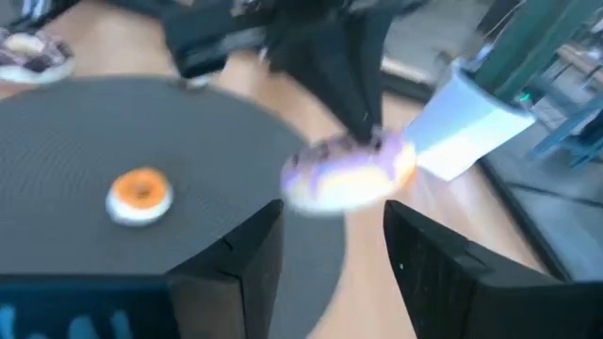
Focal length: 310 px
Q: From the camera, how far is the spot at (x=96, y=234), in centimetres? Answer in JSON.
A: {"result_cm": 24.3}
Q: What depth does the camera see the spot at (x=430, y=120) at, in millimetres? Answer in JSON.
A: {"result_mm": 472}
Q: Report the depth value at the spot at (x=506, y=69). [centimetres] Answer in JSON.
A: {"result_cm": 41.7}
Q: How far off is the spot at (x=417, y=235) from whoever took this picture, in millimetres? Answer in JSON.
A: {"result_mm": 79}
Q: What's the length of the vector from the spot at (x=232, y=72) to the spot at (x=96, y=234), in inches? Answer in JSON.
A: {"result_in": 13.0}
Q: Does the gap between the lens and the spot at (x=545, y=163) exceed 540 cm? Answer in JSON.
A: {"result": false}
